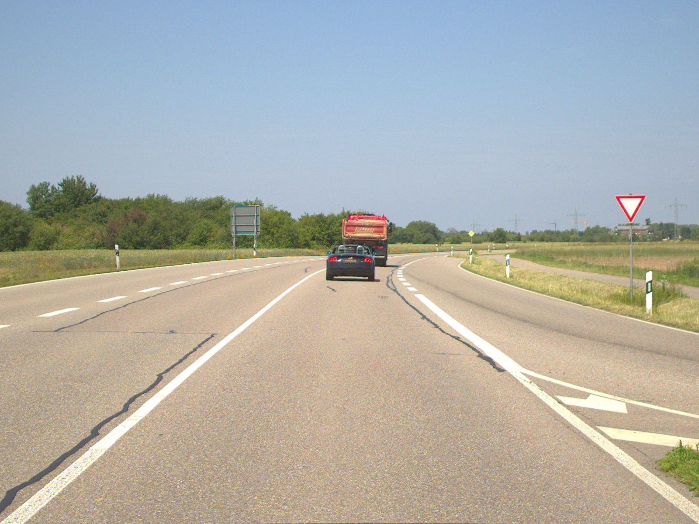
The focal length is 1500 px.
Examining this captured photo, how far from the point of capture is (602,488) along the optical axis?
922 centimetres

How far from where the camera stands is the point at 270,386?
15.0m

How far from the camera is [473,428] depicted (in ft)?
39.2

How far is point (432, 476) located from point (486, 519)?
5.01ft

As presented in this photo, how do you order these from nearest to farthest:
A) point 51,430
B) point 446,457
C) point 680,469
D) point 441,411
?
point 680,469, point 446,457, point 51,430, point 441,411

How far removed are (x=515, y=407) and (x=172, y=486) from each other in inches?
204

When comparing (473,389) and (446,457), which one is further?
(473,389)

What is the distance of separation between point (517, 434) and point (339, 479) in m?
2.68

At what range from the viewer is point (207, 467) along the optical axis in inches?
387

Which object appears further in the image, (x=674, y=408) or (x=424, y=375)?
(x=424, y=375)

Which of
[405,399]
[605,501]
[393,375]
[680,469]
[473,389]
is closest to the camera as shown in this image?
[605,501]

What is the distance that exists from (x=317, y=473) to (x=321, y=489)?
590mm

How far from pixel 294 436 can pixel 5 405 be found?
3.13 m

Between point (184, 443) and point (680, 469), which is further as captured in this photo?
point (184, 443)

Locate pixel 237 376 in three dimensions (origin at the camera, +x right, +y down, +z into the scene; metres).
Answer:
(-1.19, 1.21, 15.97)

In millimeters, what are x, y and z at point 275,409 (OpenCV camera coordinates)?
(-642, 1276, 13010)

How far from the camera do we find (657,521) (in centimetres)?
821

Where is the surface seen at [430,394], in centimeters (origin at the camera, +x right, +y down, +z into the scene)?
(79, 128, 1458)

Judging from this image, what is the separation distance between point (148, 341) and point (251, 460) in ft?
35.5

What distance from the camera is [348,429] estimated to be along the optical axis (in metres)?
11.8

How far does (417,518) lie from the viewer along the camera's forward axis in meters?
8.20

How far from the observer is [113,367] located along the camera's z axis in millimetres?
16806

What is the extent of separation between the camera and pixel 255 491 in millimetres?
9071
